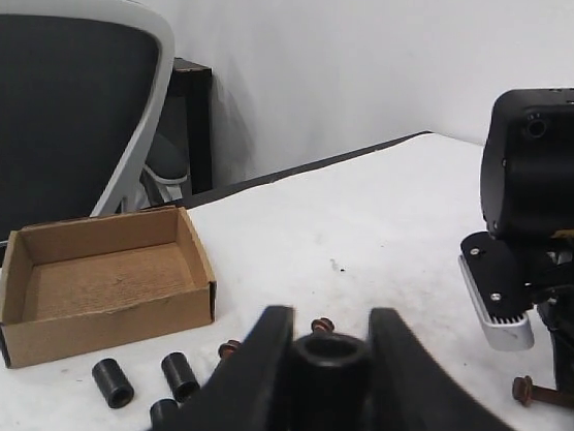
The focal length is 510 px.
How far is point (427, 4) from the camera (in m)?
0.902
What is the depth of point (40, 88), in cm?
69.1
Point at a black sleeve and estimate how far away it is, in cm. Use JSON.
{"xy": [328, 379], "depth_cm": 10.0}
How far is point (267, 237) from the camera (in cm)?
56.9
